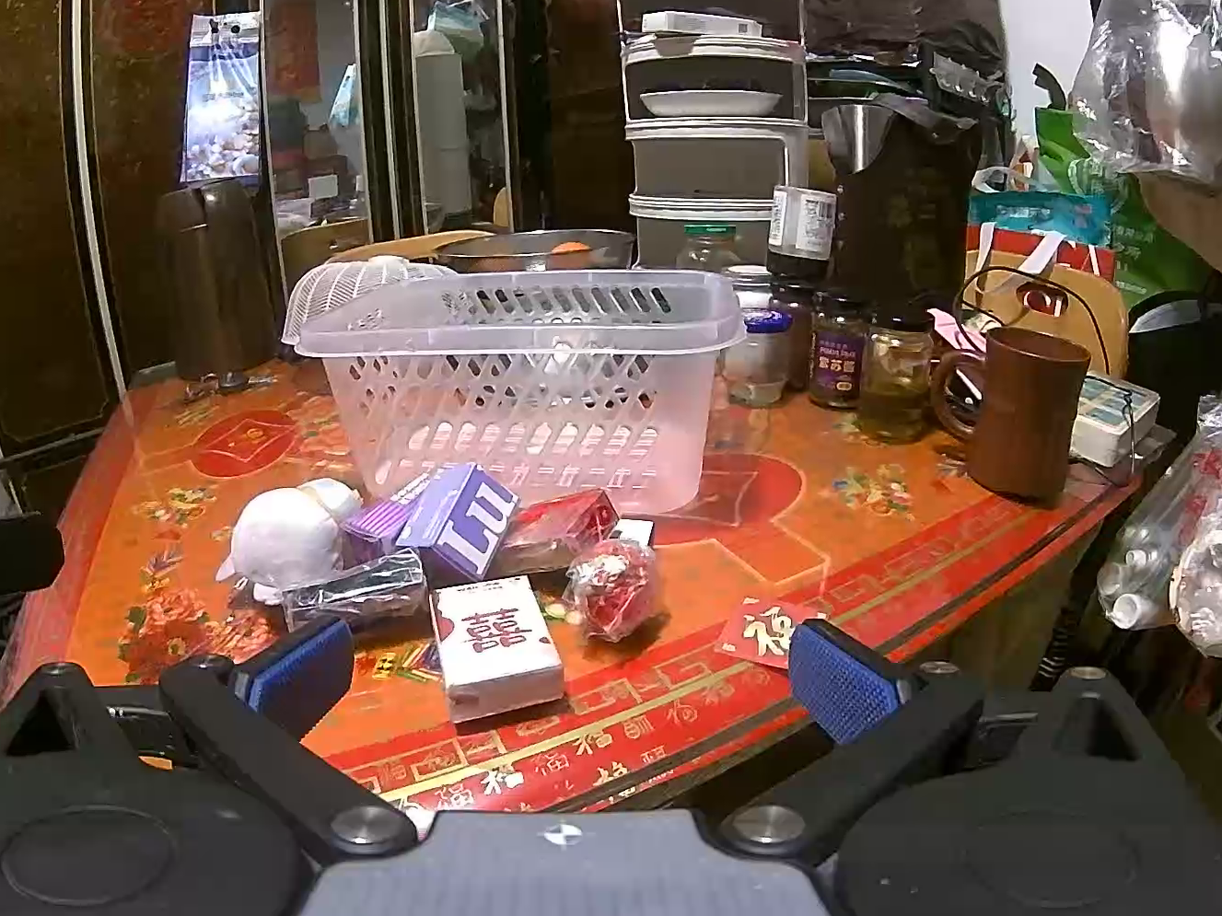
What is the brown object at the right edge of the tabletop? It is a brown mug with a handle.
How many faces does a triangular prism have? Five faces.
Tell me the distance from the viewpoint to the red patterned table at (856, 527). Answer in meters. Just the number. 0.421
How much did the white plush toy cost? Can't tell from the photo.
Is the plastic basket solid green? No, it's translucent and whitish.
